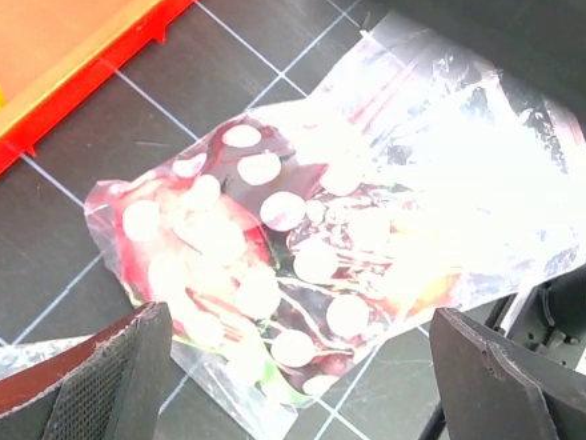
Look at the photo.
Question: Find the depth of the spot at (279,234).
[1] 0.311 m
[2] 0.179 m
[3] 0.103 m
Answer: 1

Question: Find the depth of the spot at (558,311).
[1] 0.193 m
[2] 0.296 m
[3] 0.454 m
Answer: 3

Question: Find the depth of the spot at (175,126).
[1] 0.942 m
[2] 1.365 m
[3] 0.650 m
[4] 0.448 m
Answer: 4

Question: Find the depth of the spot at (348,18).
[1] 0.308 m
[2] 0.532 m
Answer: 2

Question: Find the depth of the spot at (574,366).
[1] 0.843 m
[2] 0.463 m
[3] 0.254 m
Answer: 2

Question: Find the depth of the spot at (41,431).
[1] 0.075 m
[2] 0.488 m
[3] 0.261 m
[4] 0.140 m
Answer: 1

